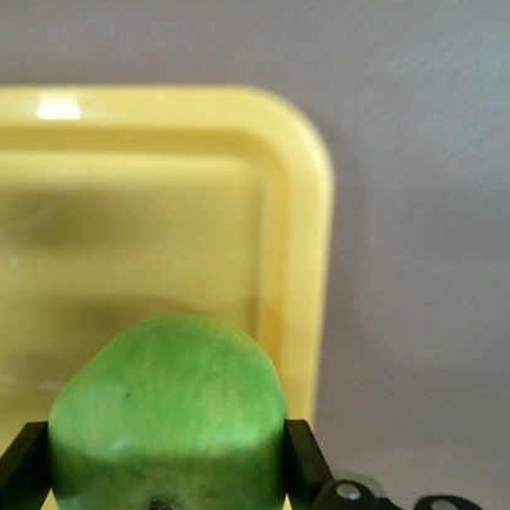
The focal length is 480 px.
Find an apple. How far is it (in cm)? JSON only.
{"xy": [166, 426], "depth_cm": 12.2}
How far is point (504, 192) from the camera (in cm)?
18.4
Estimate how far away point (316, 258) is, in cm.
17.4
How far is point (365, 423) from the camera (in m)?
0.215
